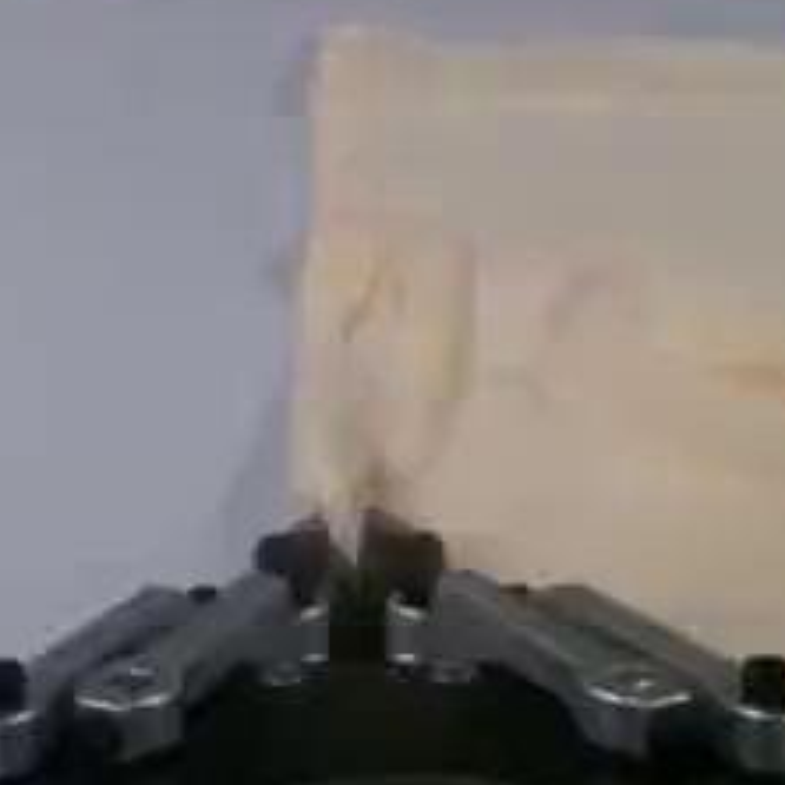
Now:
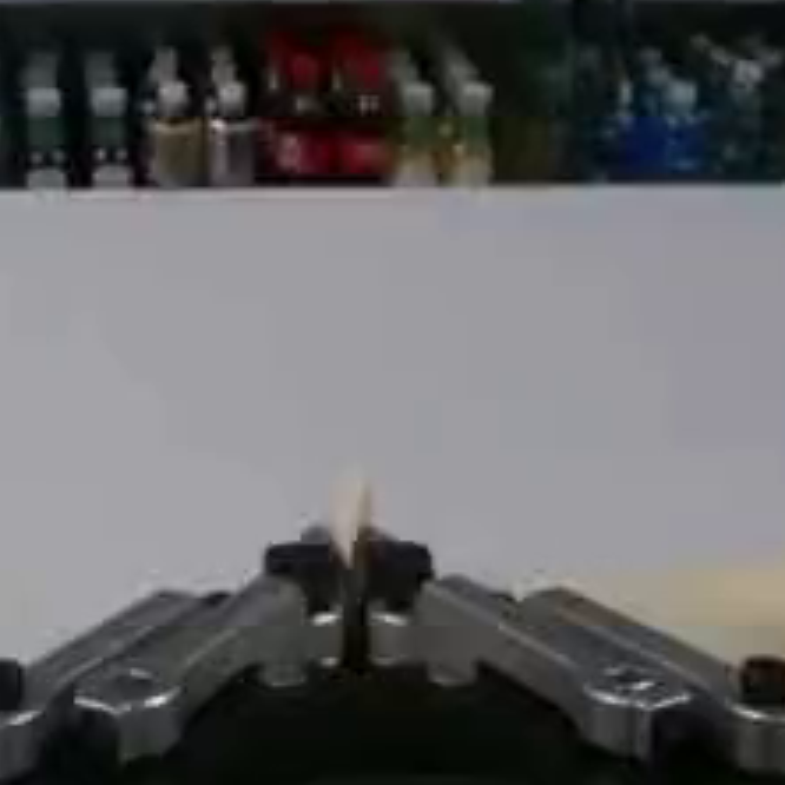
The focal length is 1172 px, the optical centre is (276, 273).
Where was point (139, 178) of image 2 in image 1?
hidden
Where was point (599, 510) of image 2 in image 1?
out of view
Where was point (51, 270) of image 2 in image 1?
[291, 39]
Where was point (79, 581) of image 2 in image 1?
[367, 327]
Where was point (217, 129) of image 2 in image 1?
out of view
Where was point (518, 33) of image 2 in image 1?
out of view
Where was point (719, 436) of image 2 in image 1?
out of view
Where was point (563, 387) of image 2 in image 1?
out of view
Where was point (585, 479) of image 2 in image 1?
out of view
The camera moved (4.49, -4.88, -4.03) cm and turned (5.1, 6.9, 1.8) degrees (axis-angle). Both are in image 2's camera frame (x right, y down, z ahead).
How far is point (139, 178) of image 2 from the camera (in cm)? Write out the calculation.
In image 1: hidden, so can't triangulate
Estimated depth ≈ 137.4 cm
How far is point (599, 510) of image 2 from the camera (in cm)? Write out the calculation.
In image 1: out of view, so can't triangulate
Estimated depth ≈ 37.5 cm
